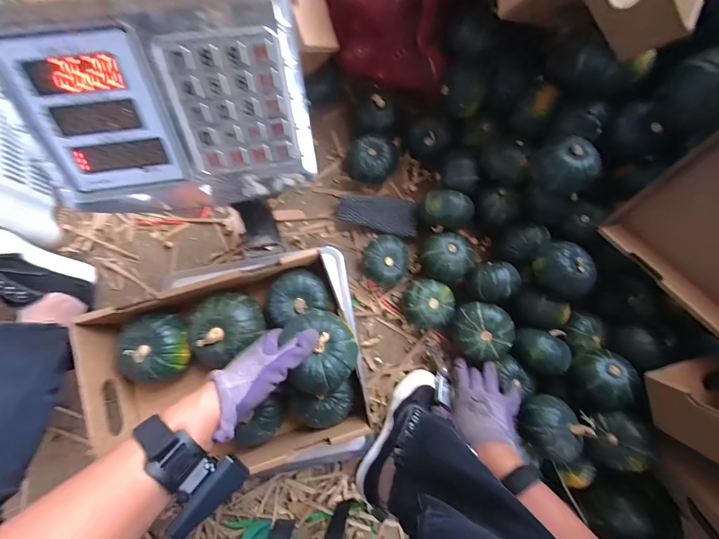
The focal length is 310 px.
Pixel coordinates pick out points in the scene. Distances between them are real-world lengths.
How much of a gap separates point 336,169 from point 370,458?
53.5cm

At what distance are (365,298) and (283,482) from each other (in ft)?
1.153

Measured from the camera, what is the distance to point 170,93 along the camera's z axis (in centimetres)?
26.1

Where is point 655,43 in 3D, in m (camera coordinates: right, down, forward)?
(0.356, -0.272, 0.372)

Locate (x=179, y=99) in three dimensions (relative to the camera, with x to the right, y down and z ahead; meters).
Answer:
(-0.153, -0.145, 0.264)

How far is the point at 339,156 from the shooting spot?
63.1 cm

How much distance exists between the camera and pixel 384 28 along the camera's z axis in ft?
1.633

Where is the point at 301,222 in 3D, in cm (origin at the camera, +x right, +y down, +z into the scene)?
(-11.5, -9.3, 61.2)

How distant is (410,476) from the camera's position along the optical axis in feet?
1.311

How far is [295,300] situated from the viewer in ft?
1.439

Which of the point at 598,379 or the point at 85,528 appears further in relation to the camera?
the point at 598,379

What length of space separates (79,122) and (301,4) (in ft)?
1.084

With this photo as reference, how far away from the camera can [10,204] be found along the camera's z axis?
19.79 inches

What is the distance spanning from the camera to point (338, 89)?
23.58 inches

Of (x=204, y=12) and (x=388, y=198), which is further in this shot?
(x=388, y=198)

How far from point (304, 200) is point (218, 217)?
17.0 cm

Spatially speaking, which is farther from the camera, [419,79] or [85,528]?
[419,79]

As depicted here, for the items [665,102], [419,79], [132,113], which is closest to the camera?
[132,113]

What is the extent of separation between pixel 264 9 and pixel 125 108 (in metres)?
0.143

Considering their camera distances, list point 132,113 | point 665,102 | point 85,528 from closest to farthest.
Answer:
point 85,528, point 132,113, point 665,102

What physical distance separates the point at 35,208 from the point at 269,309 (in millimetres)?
469

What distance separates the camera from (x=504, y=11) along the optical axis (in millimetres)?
398

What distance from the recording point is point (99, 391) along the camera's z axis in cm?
41.2
